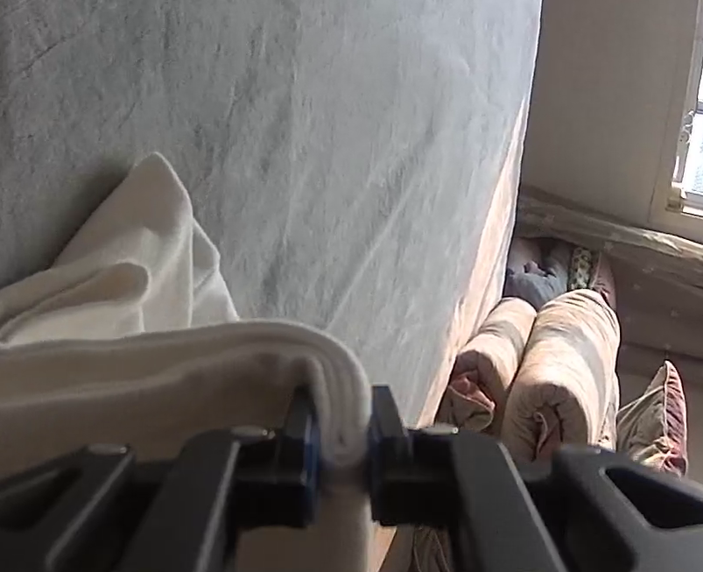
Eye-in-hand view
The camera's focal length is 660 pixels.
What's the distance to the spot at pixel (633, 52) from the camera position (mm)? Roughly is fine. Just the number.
2065
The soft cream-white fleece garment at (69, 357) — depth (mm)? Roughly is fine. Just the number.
142
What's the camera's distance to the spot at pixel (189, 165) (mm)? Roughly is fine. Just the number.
245
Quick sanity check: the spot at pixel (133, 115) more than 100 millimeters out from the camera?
Yes
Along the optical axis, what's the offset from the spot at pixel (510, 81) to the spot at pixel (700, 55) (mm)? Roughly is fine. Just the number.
986
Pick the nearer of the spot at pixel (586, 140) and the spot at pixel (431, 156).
spot at pixel (431, 156)
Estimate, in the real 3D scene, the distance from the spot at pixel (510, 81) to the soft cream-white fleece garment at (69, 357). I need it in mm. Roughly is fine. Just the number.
1003
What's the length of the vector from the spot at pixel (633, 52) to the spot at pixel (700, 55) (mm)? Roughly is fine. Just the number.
263
